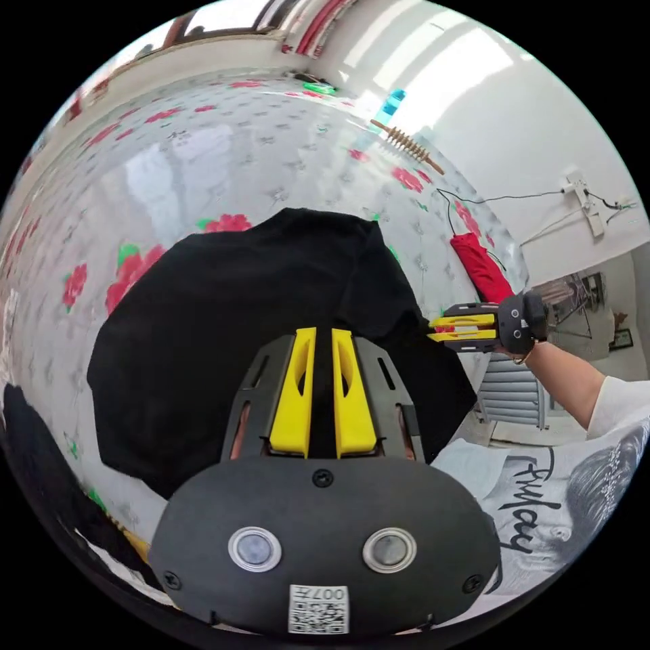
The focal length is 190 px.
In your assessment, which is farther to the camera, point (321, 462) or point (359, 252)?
point (359, 252)

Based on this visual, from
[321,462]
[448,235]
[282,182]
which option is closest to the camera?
[321,462]

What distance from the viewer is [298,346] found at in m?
0.104

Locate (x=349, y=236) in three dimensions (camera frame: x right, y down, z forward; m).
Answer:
(0.038, -0.153, 0.288)

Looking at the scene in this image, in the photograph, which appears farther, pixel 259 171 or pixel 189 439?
pixel 259 171

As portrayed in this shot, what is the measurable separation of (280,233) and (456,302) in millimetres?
398

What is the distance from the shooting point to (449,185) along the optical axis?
570 millimetres

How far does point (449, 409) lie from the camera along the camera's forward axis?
0.305 meters

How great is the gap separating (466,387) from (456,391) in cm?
3.2

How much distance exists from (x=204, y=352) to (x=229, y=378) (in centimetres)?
4.2

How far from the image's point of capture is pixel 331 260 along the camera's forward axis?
273 millimetres

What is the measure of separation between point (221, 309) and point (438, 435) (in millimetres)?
404

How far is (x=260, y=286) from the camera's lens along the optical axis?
232 mm

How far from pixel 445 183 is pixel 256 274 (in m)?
0.875

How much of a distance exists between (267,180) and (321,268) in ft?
0.694

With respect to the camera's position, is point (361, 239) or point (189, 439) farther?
point (361, 239)

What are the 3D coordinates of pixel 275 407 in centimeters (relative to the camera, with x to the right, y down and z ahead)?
(-2.1, 3.1, 7.2)

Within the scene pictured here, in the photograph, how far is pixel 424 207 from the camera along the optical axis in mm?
429

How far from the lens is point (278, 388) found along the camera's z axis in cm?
8.0

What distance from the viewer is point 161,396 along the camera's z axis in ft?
0.531

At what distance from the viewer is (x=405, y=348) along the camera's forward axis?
289 millimetres

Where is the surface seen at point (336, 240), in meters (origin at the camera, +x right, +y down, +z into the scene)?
(0.016, -0.143, 0.282)

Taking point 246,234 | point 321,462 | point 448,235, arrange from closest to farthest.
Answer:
point 321,462
point 246,234
point 448,235
